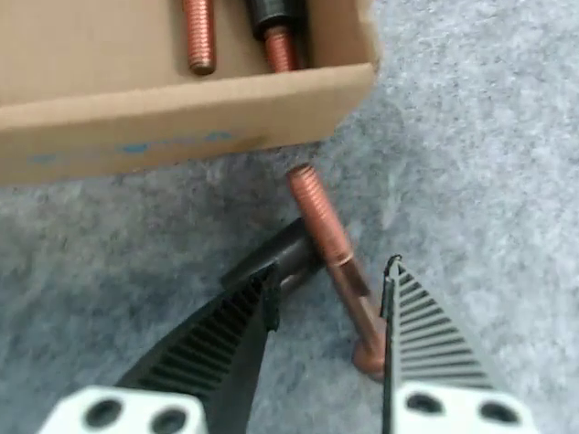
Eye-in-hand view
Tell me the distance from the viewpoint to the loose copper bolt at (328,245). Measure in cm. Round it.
About 12cm.

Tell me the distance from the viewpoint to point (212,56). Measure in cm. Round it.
About 13cm.

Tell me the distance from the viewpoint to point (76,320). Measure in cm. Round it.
About 13cm.

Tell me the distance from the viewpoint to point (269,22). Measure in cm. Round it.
About 13cm.

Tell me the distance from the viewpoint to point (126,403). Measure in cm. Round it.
About 7cm.

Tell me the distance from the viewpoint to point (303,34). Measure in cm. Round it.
About 14cm.

